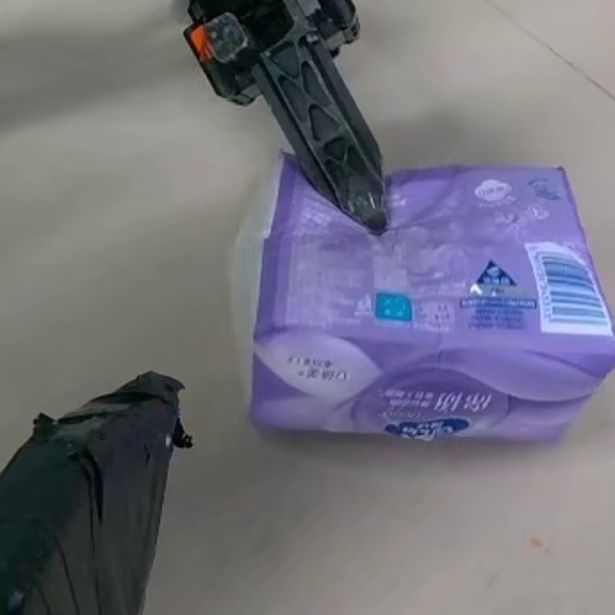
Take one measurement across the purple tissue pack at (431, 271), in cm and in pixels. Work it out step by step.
Actual span ≈ 9.2 cm
Opposite edges: (424, 439), (436, 168)
Span in pixels = √((436 − 424)² + (439 − 168)²) = 271 px
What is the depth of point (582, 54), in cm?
38.3
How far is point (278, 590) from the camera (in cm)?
20.7
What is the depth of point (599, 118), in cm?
35.3
